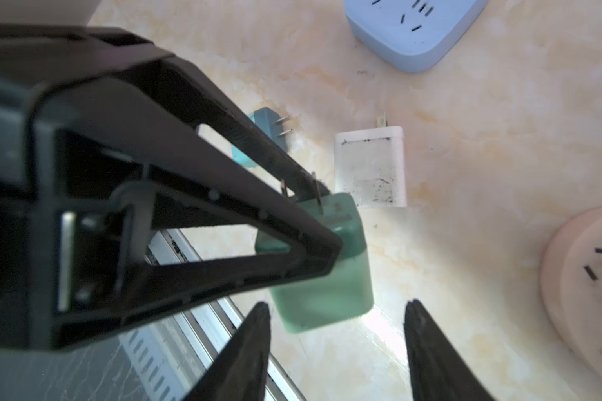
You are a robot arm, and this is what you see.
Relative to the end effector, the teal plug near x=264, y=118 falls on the left.
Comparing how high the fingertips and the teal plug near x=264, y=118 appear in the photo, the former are lower.
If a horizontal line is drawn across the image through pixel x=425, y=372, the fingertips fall above it.
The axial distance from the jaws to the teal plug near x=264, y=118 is 0.171 metres.
